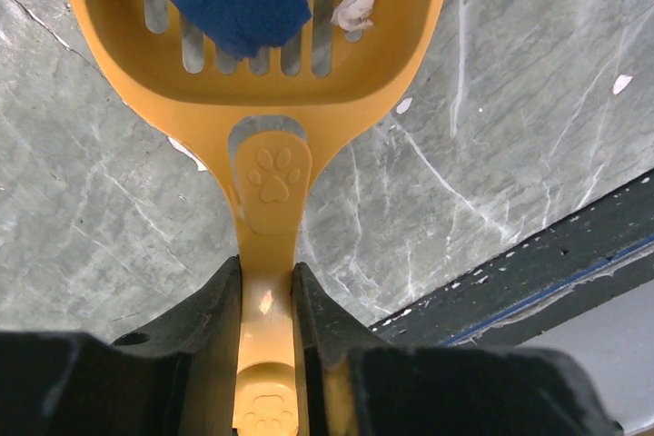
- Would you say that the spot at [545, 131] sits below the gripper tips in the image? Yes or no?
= no
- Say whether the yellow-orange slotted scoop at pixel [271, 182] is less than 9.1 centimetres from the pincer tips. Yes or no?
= yes
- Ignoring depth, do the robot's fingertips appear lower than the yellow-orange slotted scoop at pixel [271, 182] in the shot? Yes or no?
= yes
